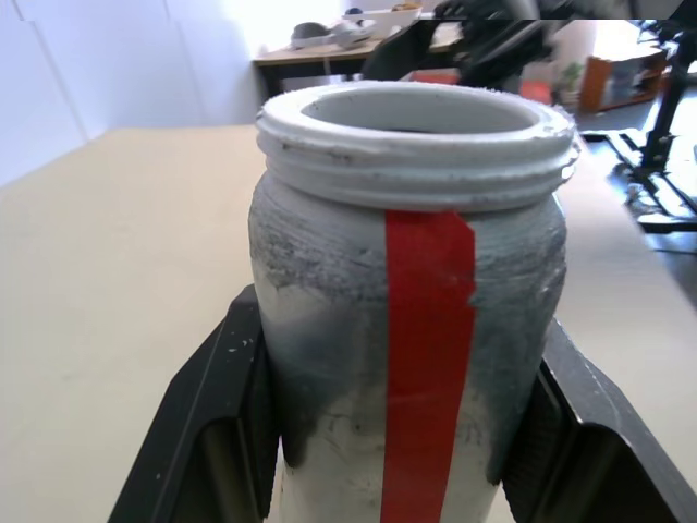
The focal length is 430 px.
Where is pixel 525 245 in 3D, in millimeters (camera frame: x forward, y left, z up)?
(55, -23, 2)

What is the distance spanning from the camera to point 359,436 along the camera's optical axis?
0.062 meters

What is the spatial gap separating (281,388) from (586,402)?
4.3 centimetres

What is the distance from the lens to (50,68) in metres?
0.733

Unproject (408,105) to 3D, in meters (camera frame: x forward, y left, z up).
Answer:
(0.072, -0.010, 0.027)

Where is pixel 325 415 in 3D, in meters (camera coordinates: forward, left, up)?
(0.062, 0.003, -0.022)

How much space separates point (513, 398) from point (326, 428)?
0.089ft

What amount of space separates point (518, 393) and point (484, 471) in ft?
0.052

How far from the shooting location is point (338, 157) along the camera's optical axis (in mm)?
51

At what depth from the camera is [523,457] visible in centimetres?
6.6

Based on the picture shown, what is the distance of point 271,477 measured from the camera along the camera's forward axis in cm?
7.5

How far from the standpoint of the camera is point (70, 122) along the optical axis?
2.522 ft

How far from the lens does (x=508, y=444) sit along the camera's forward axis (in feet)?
0.218

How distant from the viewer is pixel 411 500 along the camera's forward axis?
0.067m

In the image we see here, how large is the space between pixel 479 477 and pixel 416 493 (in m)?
0.010

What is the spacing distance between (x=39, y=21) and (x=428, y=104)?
0.911 metres

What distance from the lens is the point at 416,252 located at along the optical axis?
0.172ft
